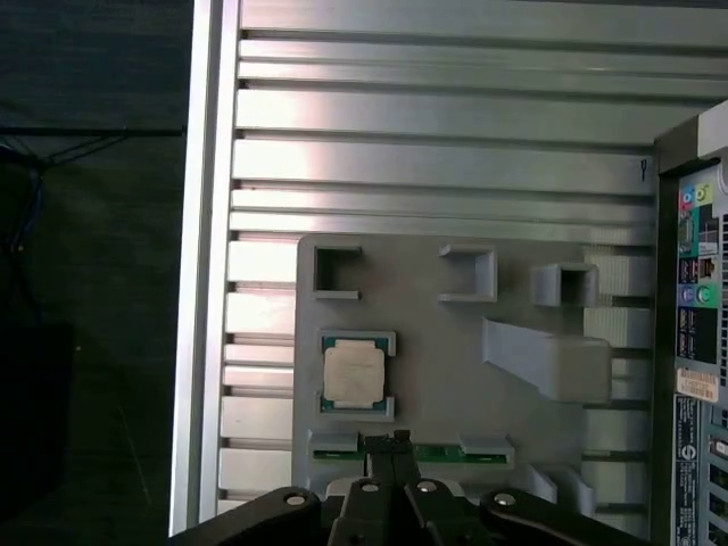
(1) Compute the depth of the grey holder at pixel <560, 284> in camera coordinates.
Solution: Approximately 0.305 m.
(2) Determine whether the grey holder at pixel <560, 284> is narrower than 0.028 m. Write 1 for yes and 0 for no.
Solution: 0
